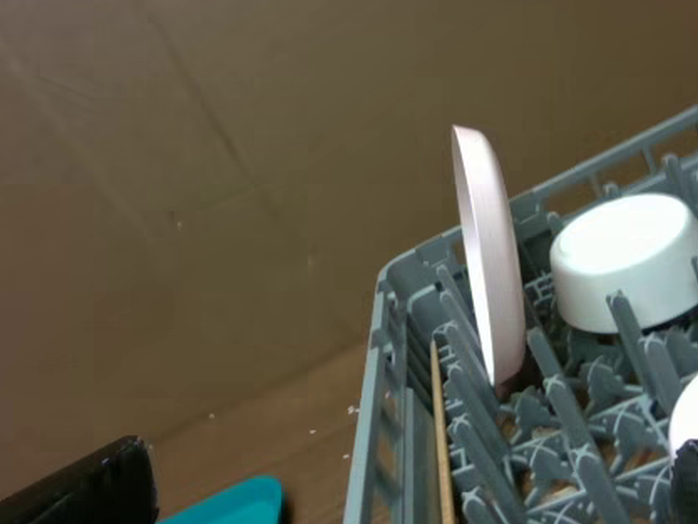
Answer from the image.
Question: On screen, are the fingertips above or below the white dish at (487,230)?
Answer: Below.

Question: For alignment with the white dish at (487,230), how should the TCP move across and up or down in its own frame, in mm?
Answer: Right by 42 millimeters, then down by 35 millimeters.

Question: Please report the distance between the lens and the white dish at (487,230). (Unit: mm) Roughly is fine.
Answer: About 303 millimeters.

